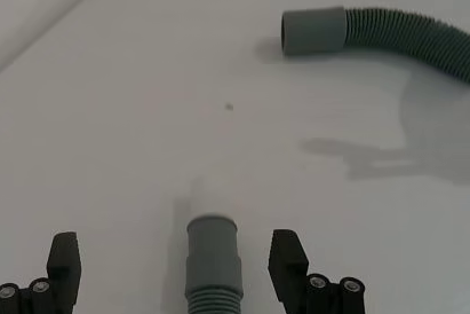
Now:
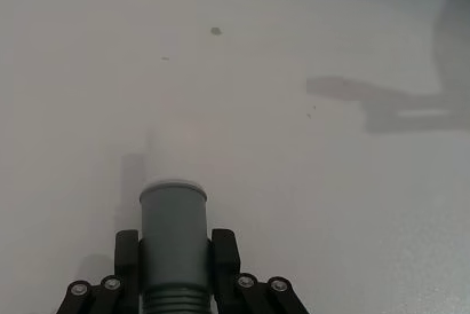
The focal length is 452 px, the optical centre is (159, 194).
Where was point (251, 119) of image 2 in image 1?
[259, 172]
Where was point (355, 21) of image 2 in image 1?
[338, 96]
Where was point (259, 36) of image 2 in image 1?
[263, 110]
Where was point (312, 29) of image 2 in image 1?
[305, 103]
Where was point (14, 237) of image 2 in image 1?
[87, 259]
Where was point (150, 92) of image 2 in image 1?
[182, 154]
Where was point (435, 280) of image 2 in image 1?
[405, 287]
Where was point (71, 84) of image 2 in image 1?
[123, 150]
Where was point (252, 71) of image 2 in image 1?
[258, 137]
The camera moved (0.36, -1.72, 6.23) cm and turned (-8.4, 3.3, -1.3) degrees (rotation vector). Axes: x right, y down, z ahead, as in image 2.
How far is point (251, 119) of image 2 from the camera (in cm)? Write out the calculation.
In image 1: (259, 172)
Lens distortion: small
Without the rotation = (259, 172) rotated by (8.4, -3.3, 1.3) degrees = (235, 107)
Disparity in x = 235 - 251 = -16 px
Pixels from centre = 235 - 159 = 76 px
Depth = (focal length × move right - pixels from centre × move ahead) / disparity = (452 × 0.36 - 76 × 6.23) / (-16) = (162.72 - 473.48) / (-16) = -310.76 / (-16) = 19.4 cm
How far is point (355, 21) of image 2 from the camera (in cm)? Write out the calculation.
In image 1: (338, 96)
Lens distortion: small
Without the rotation = (338, 96) rotated by (8.4, -3.3, 1.3) degrees = (318, 31)
Disparity in x = 318 - 355 = -37 px
Pixels from centre = 318 - 159 = 159 px
Depth = (focal length × move right - pixels from centre × move ahead) / disparity = (452 × 0.36 - 159 × 6.23) / (-37) = (162.72 - 990.57) / (-37) = -827.85 / (-37) = 22.4 cm
